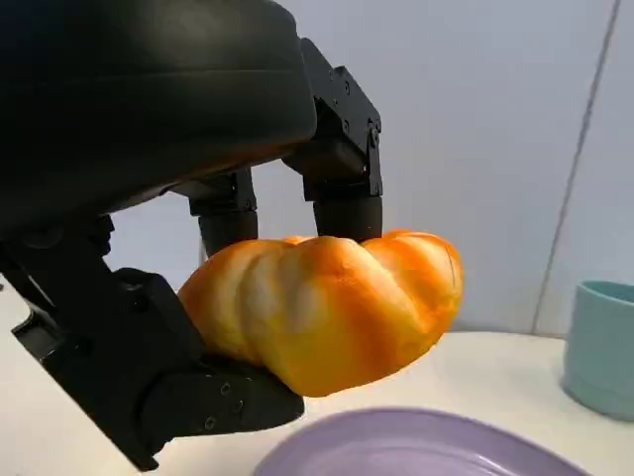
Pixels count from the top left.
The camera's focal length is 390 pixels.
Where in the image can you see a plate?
(x=426, y=447)
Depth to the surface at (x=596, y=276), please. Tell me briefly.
The distance from the camera to the surface at (x=596, y=276) is 41.7cm.
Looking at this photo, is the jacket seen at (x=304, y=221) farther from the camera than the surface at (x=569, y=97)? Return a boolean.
I don't see any jacket in this image.
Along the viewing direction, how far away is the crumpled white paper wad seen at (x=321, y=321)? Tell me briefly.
This photo doesn't show any crumpled white paper wad.
